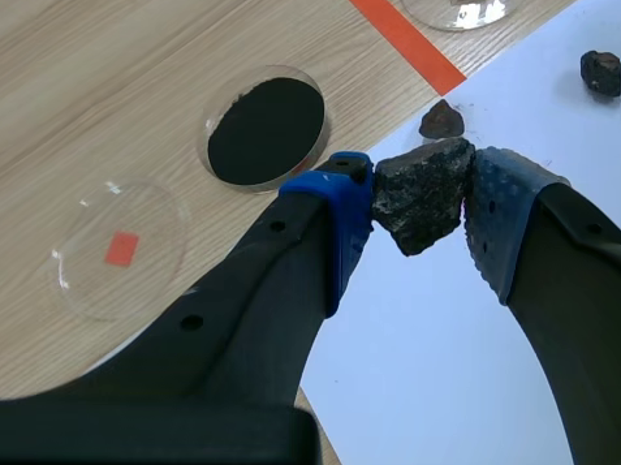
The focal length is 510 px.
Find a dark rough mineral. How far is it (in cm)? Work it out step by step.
Location: (419, 185)
Opposite edges: (419, 251), (425, 146)
Size in pixels = √((425 − 419)² + (251 − 146)²) = 105 px
Actual size ≈ 2.9 cm
Distance from the camera = focal length × actual size / size in pixels = 510 × 2.9 / 105 = 14.1 cm
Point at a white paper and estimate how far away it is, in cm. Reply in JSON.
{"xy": [426, 383], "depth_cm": 24.8}
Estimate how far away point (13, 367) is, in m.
0.30
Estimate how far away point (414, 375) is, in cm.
25.1
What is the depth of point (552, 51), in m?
0.31
